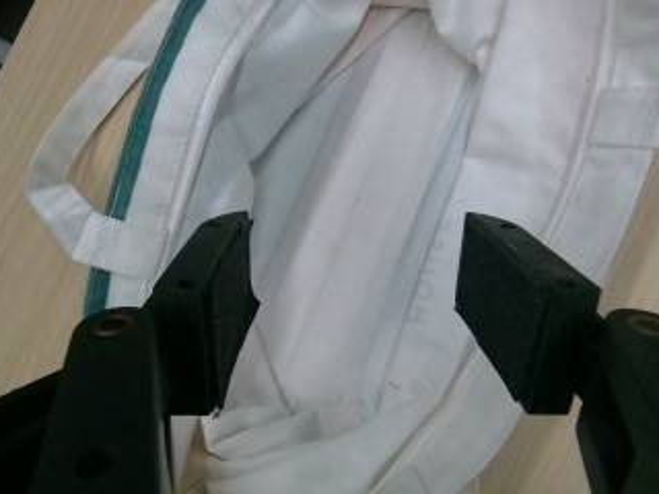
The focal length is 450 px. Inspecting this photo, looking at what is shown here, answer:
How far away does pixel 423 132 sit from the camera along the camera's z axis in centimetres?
24.6

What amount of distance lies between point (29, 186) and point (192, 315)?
0.825ft

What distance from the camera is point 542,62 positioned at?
203 millimetres

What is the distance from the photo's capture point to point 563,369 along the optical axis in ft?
0.267

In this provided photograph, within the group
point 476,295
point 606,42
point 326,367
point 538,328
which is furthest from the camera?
point 326,367

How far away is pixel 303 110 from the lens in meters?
0.271

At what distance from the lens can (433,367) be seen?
0.198 m

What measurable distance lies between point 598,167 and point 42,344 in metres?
0.349

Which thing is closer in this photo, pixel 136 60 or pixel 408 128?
pixel 408 128

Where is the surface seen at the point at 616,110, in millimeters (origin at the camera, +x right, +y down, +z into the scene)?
(116, -55, 180)

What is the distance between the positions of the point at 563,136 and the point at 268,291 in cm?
17.0

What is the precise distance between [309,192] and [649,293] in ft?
0.578

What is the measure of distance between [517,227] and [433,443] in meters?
0.119

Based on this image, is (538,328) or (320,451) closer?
(538,328)

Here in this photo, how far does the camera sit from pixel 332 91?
10.54 inches

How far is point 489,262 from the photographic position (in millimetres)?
99

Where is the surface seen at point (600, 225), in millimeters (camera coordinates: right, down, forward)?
(108, -9, 178)

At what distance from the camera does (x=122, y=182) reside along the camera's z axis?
0.648 ft

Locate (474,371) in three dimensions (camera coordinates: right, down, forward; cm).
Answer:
(6.2, 5.3, 19.0)

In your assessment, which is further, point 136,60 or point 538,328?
point 136,60

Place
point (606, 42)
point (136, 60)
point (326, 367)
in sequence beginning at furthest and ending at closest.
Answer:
point (136, 60) → point (326, 367) → point (606, 42)

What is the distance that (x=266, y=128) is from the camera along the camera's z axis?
0.789 ft

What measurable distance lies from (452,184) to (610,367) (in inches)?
6.39
